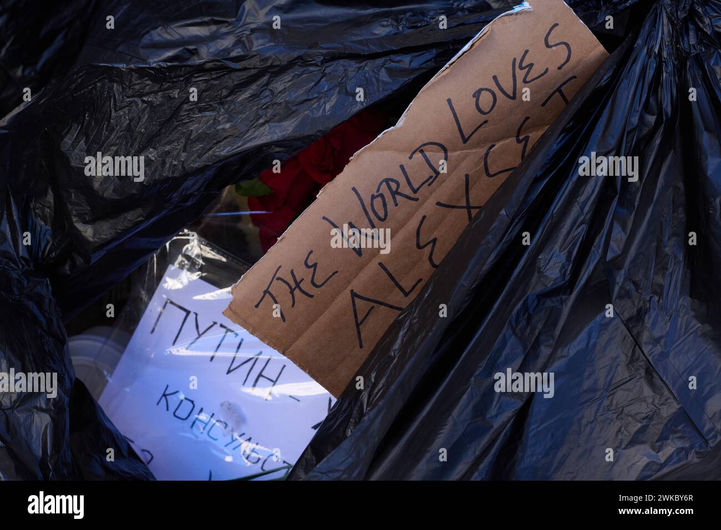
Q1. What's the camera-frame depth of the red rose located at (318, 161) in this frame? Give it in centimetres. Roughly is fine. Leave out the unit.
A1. 98

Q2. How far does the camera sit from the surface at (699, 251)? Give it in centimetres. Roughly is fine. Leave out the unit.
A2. 83

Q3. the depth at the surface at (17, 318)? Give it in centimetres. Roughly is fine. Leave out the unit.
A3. 89

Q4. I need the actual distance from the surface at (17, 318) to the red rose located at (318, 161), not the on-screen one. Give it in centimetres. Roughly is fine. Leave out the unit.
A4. 34

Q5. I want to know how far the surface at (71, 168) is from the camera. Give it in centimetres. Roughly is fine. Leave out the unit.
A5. 92

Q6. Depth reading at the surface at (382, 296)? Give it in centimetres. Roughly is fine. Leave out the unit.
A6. 91

